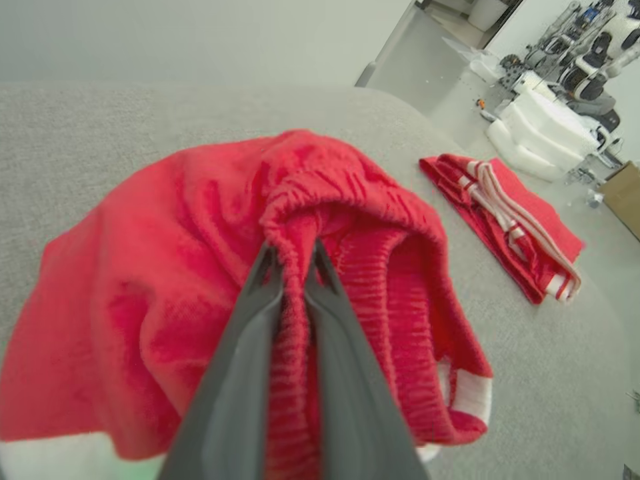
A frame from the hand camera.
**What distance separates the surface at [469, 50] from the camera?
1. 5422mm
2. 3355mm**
2. 3355mm

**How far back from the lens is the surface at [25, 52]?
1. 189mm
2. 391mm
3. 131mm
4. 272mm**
2. 391mm

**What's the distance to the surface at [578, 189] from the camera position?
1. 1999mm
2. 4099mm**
1. 1999mm

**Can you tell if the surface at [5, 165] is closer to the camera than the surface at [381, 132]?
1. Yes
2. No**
1. Yes

